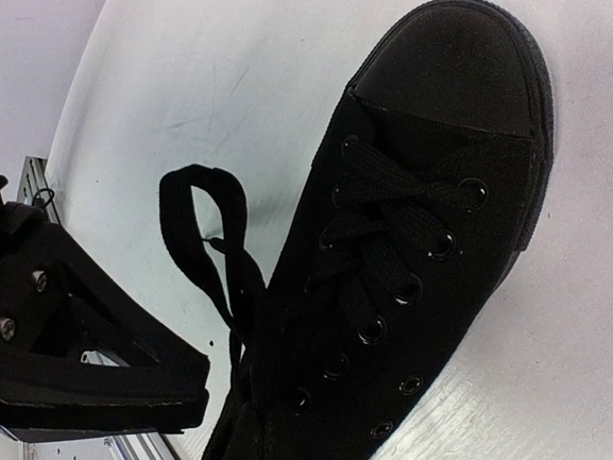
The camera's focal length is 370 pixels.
end effector approach distance the shoe near (420, 203)	1.2 inches.
left/right shift for the shoe near (420, 203)	Right 1.7 inches.
